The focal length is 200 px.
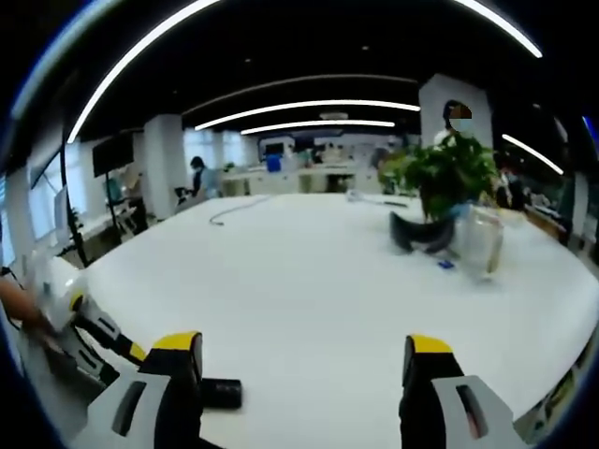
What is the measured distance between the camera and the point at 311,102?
3491mm

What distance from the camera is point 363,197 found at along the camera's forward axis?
0.978 m

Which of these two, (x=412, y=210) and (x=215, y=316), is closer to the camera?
(x=215, y=316)

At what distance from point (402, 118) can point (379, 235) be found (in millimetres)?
4323

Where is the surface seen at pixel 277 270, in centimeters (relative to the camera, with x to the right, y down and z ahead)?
(-5.0, 6.5, 40.7)

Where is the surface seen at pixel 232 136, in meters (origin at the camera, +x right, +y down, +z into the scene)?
(-1.771, -2.668, 4.371)

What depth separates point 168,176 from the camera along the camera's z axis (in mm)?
3083

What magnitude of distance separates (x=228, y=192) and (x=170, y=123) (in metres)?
2.212

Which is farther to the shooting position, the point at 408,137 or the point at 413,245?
the point at 408,137

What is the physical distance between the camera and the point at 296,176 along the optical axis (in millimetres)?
2548

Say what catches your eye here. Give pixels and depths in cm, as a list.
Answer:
- plant [436,182]: 39.4 cm
- table [309,282]: 36.4 cm

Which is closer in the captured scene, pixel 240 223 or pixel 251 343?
pixel 251 343

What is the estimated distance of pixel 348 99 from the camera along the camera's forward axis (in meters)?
3.279

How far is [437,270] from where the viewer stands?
1.143 ft

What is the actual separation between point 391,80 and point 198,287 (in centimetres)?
408.6

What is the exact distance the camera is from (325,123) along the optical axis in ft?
13.236

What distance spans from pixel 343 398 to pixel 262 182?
9.031ft

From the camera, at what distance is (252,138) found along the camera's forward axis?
14.812 ft
